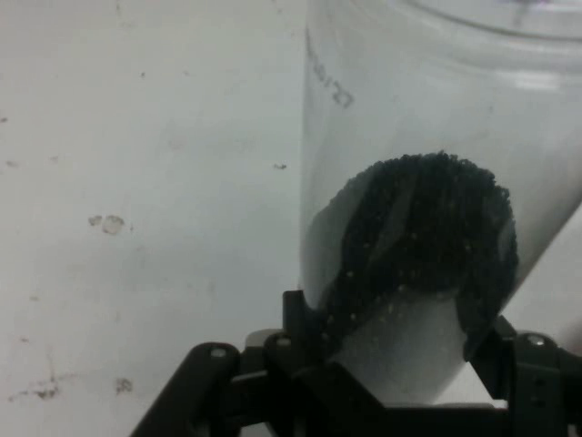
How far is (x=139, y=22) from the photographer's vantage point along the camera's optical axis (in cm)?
41.7

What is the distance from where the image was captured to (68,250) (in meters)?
0.302

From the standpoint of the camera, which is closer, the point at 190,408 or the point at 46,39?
the point at 190,408

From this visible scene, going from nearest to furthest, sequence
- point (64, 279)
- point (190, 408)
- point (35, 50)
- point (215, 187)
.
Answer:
point (190, 408) → point (64, 279) → point (215, 187) → point (35, 50)

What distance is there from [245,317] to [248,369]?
0.469 ft

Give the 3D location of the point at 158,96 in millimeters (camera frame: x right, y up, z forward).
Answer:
(-89, 82, 371)

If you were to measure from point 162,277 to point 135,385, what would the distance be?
0.188 feet

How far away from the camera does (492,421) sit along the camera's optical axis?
0.105 metres

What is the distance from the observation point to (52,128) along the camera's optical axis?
0.355 metres

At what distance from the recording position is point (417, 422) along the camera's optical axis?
0.102 metres

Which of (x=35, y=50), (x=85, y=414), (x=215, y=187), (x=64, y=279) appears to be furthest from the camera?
(x=35, y=50)

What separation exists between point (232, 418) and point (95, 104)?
0.955ft

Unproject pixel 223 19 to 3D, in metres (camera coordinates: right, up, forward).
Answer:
(-0.051, 0.149, 0.417)

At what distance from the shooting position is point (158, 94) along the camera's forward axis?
372mm

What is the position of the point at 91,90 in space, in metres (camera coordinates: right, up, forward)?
(-0.135, 0.086, 0.375)

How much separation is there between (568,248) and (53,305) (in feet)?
0.888

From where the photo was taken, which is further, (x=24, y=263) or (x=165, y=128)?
(x=165, y=128)

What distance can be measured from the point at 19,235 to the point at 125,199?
6.0 centimetres

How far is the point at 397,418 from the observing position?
4.02 inches

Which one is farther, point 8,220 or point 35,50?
point 35,50

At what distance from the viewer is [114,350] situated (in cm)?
26.8

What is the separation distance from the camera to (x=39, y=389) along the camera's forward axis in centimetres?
25.8

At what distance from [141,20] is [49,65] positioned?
7.6cm
